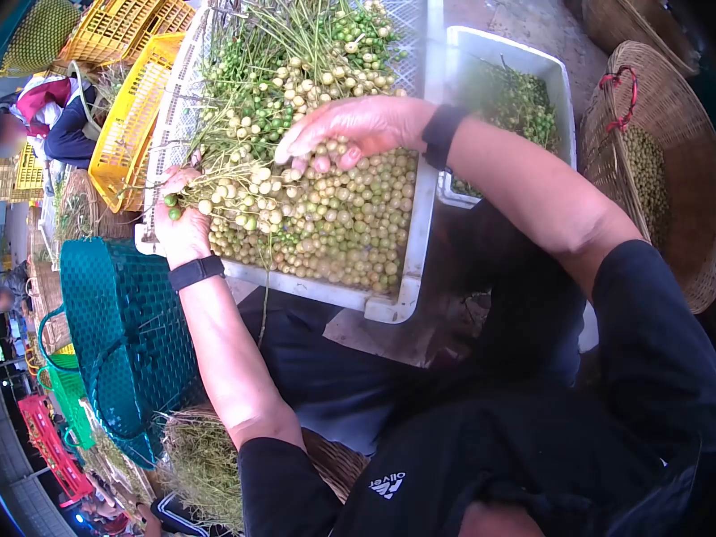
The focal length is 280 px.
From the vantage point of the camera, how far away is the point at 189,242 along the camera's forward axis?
247 millimetres

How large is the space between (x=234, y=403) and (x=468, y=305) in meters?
0.590

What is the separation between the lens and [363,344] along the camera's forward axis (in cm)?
73.4

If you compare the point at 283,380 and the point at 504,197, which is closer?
the point at 504,197

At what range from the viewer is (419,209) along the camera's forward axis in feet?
1.067

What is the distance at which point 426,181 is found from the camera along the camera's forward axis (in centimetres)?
31.9

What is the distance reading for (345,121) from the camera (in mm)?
228

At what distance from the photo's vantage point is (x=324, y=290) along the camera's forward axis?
377 millimetres

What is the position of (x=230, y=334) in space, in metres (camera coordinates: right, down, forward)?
(-0.133, 0.070, 0.261)

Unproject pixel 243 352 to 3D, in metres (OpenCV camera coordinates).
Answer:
(-0.120, 0.090, 0.265)

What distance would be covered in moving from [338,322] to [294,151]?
0.558m

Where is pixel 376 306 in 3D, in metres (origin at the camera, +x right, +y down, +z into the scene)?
(0.023, 0.046, 0.337)

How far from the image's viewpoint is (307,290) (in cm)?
38.3

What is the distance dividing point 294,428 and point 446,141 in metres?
0.336

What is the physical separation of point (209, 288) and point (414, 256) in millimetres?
242

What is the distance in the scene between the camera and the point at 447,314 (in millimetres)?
679

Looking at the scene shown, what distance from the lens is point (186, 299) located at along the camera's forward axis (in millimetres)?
255

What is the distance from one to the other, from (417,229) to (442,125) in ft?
0.459

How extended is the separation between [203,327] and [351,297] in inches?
7.61
